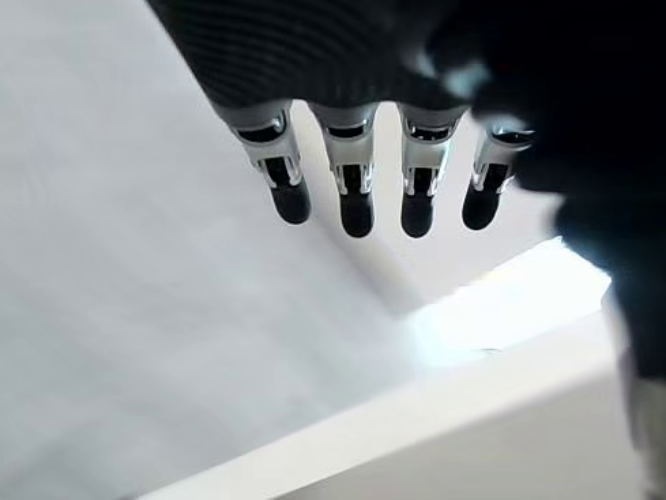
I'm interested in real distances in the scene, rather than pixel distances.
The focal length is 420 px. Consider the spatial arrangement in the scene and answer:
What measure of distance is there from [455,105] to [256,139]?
65 mm

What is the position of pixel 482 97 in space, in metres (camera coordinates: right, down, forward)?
(0.024, -0.024, 0.067)

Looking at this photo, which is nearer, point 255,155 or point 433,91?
point 433,91

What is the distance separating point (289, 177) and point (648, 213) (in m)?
0.13

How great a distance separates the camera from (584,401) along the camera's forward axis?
0.583 feet

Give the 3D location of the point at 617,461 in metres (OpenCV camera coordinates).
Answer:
(0.136, 0.101, 0.184)

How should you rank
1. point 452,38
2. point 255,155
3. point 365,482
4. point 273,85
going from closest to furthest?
point 452,38, point 273,85, point 255,155, point 365,482

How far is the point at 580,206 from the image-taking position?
6.8 centimetres

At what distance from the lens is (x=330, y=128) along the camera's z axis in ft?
0.51

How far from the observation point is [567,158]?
0.214 feet

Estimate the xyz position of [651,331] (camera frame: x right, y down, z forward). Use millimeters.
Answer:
(58, 15, 72)

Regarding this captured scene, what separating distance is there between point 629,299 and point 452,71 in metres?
0.05

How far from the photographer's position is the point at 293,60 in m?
0.09

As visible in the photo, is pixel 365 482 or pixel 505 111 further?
pixel 365 482

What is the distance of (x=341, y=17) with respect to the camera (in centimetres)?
7.8

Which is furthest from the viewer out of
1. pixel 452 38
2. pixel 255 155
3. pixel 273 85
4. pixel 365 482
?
pixel 365 482

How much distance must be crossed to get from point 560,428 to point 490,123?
6.81 inches

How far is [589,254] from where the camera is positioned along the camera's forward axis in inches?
2.81

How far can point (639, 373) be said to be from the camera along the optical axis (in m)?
0.08

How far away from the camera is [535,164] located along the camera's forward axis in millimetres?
69

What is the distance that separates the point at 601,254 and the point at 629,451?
0.571 ft

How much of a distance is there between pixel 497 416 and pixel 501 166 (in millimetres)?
111

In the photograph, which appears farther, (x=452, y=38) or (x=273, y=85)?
(x=273, y=85)
